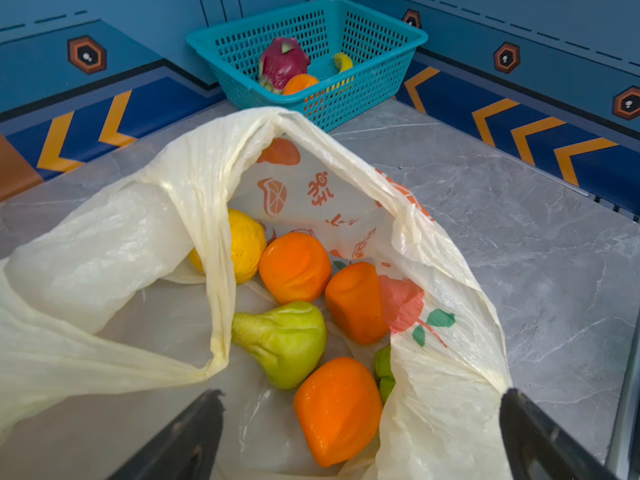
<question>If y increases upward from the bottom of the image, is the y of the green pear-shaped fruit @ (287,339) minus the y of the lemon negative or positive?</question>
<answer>negative</answer>
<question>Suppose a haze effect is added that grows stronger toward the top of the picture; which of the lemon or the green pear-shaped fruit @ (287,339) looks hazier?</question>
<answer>the lemon</answer>
